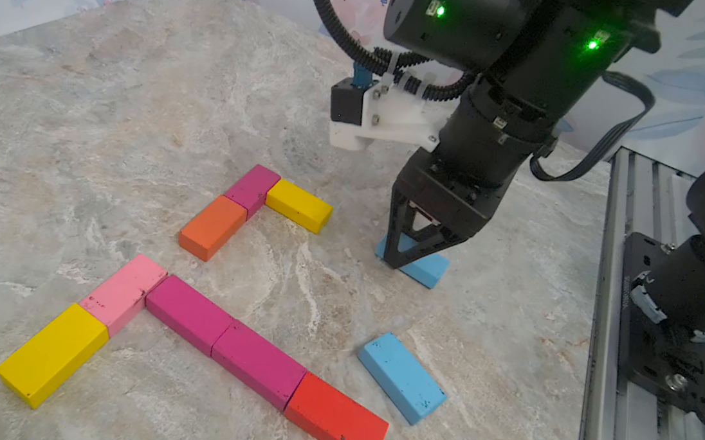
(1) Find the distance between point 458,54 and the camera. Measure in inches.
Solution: About 10.5 inches
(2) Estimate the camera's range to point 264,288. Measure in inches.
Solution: About 13.2 inches
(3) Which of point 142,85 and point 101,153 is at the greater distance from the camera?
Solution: Point 142,85
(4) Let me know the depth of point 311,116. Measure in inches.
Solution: About 21.1 inches
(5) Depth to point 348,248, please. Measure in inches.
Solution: About 15.6 inches
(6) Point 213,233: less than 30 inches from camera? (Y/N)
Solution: Y
